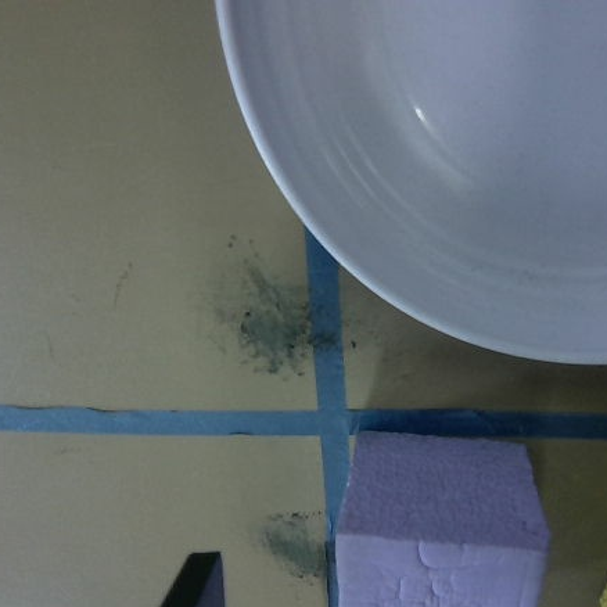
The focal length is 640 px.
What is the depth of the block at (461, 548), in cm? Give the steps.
True size ≈ 5.5 cm
Opposite edges: (336, 548), (546, 548)
Apparent size = 546 − 336 = 210 px
Depth = focal length × true size ÷ apparent size = 640 × 5.5 ÷ 210 = 16.8 cm
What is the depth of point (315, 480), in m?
0.236
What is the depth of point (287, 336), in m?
0.218
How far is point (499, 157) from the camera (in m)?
0.186
